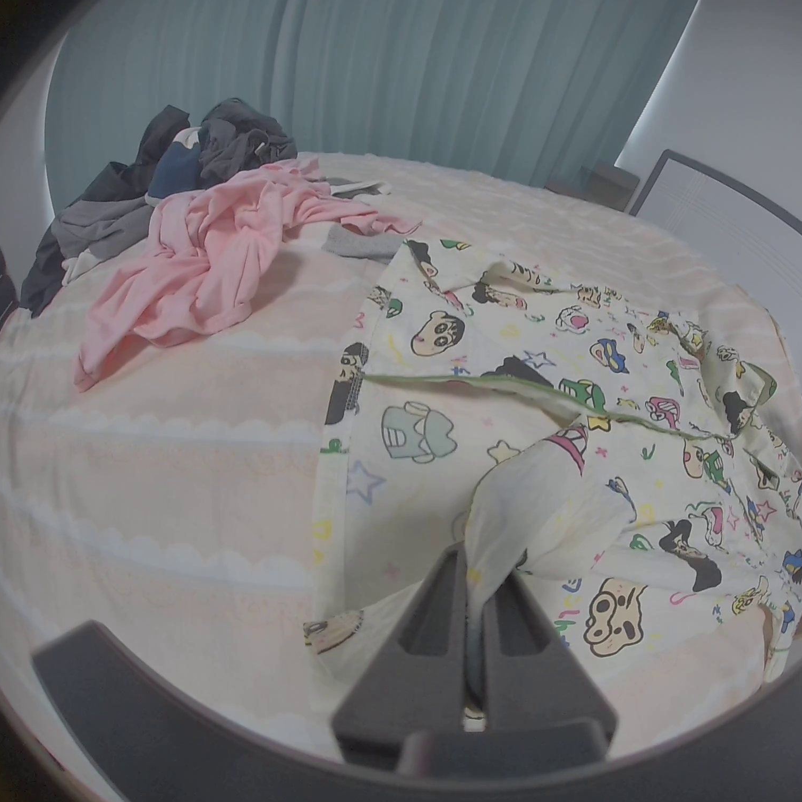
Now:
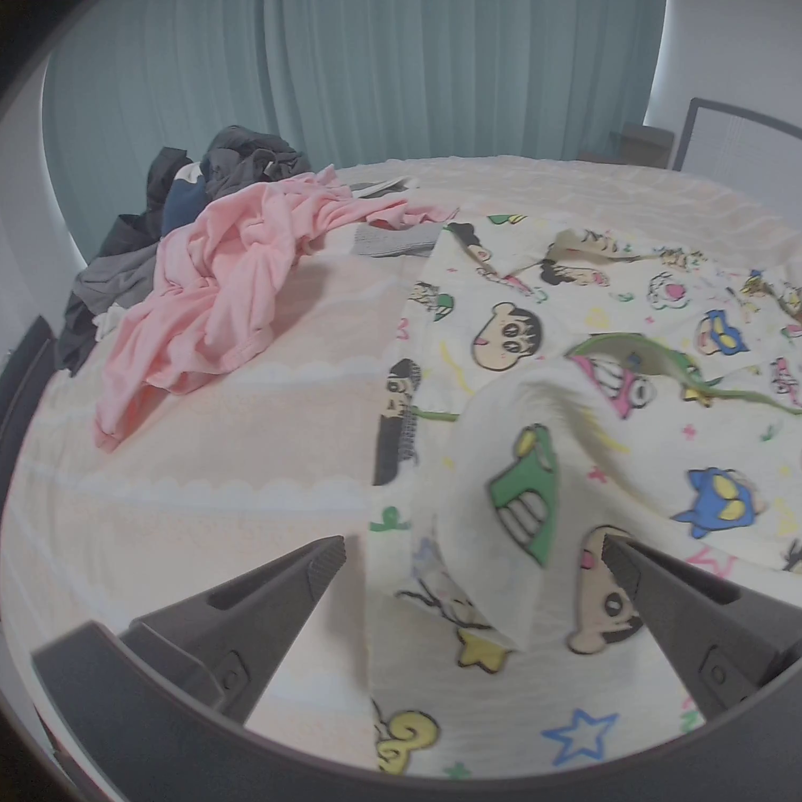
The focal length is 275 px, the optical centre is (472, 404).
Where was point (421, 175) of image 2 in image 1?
[395, 179]
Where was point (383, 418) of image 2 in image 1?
[336, 382]
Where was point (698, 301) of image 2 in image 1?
[595, 331]
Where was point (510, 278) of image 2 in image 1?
[448, 293]
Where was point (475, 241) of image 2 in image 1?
[427, 259]
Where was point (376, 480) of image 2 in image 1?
[327, 421]
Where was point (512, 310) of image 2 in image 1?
[444, 315]
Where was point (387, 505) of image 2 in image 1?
[333, 437]
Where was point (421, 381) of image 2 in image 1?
[368, 359]
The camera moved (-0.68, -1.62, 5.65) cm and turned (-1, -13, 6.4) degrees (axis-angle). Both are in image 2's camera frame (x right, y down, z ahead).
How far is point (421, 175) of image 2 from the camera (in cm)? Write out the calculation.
Match in image 1: (395, 179)
Lens distortion: too large to triangulate
Depth ≈ 50.5 cm
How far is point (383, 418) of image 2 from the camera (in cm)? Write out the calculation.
Match in image 1: (336, 382)
Lens distortion: too large to triangulate
Depth ≈ 11.8 cm
